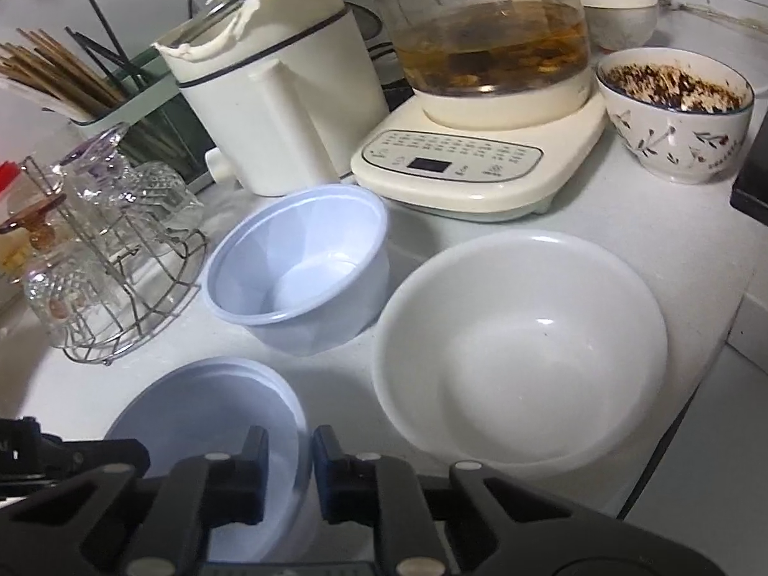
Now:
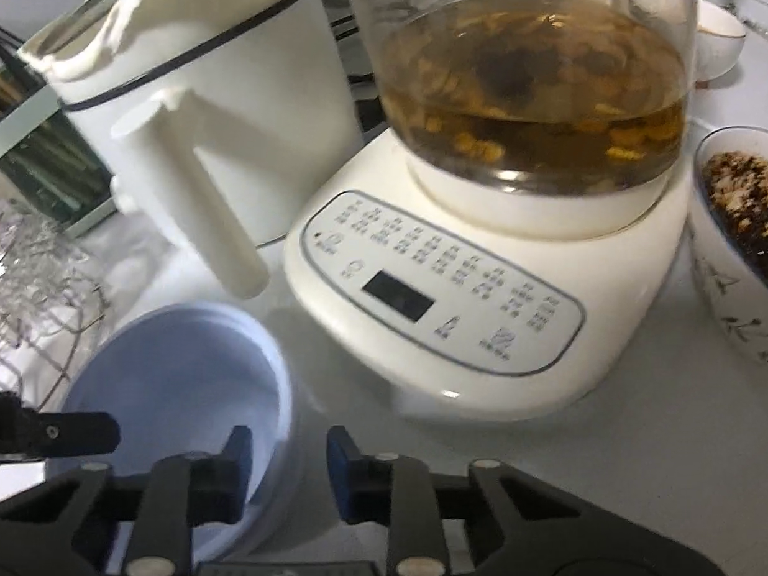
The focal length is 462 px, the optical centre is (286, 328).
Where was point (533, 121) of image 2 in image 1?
[488, 54]
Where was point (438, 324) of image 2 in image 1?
[456, 170]
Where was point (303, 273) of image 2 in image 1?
[367, 168]
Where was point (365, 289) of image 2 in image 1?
[408, 166]
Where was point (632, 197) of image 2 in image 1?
[560, 91]
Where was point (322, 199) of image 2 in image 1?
[371, 136]
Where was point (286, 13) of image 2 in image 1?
[338, 23]
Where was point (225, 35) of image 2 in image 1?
[304, 33]
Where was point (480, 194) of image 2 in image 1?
[469, 106]
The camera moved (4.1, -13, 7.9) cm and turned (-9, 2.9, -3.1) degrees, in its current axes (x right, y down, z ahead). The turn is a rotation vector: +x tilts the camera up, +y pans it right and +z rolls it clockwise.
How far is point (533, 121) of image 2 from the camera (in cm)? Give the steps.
In image 1: (488, 54)
Lens distortion: too large to triangulate
Depth ~ 13.3 cm
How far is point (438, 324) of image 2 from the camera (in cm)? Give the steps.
In image 1: (456, 170)
Lens distortion: too large to triangulate
Depth ~ 16.8 cm
